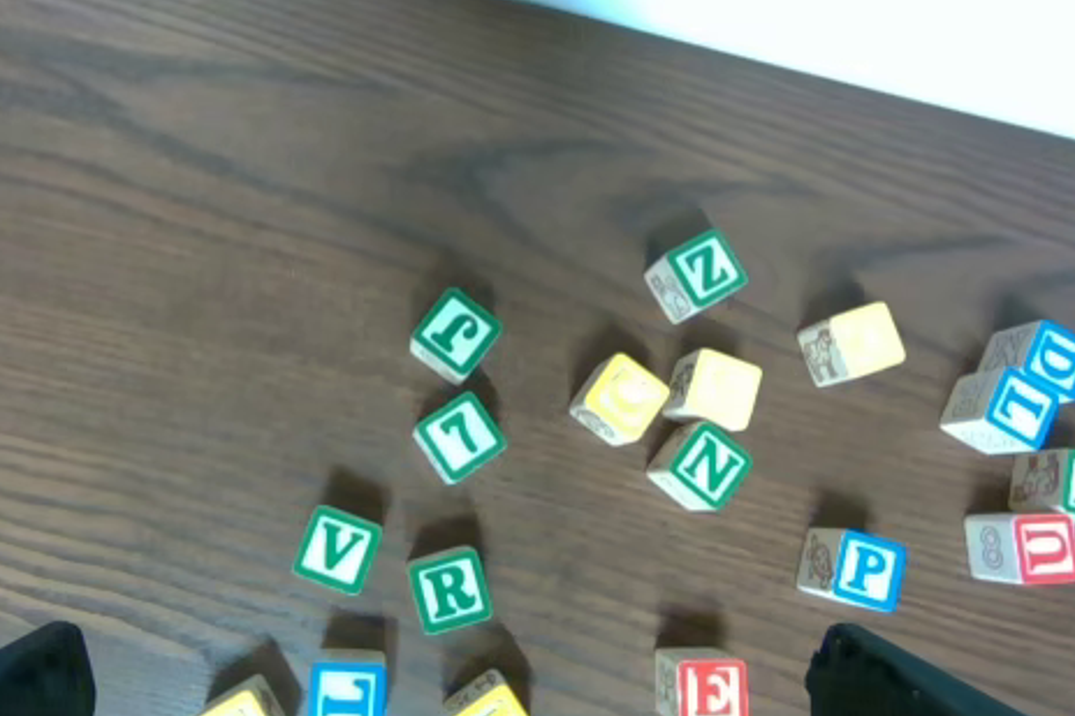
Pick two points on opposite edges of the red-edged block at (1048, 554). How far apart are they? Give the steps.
True size ≈ 3.0 cm
Endpoints: (1048, 515), (1048, 582)
Size in the image = 582 − 515 = 67 px
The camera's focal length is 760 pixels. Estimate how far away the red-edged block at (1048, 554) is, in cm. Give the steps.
Distance from the camera = focal length × true size / size in the image = 760 × 3.0 / 67 = 34.0 cm
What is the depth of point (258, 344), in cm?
35.8
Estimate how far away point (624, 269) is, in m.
0.377
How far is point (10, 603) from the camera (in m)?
0.333
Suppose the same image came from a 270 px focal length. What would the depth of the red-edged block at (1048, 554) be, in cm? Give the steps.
Distance from the camera = focal length × true size / size in the image = 270 × 3.0 / 67 = 12.1 cm
